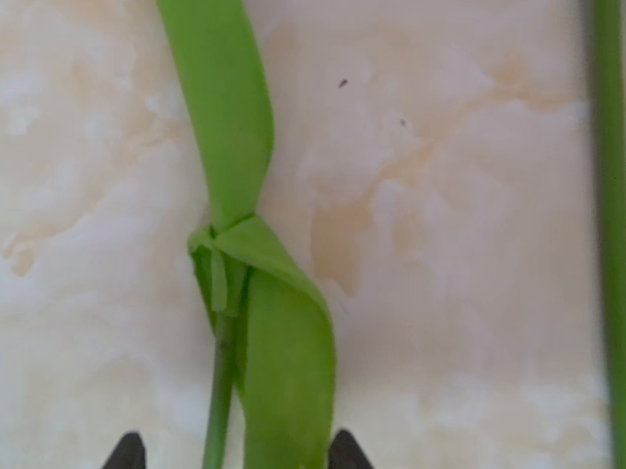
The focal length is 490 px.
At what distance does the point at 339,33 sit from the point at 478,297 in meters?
0.067

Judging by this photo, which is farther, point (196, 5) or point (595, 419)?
point (595, 419)

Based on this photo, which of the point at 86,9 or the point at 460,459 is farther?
the point at 460,459

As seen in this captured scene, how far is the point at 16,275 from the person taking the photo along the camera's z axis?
113 mm

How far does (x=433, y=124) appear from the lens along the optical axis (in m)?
0.119

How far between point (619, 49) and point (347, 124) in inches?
2.37

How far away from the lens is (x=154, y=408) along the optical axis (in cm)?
12.0

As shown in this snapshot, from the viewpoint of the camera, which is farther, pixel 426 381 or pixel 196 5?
pixel 426 381

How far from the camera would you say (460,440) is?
12.9 centimetres

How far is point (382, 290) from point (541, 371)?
4.1 cm

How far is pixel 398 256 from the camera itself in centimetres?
12.2

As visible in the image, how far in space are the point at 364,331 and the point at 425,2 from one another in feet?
0.243

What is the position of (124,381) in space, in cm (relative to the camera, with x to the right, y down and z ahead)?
(-4.7, 3.4, 11.9)

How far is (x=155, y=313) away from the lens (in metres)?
0.118

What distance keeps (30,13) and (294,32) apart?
6.5cm

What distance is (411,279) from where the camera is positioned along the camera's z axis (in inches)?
4.84

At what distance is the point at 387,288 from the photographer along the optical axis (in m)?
0.123

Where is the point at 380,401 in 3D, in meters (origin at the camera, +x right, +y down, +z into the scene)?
(0.015, 0.037, 0.126)

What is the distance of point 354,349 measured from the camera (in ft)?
0.405

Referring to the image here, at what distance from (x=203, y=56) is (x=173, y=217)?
37 mm

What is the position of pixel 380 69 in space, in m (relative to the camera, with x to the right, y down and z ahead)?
(0.015, -0.037, 0.116)
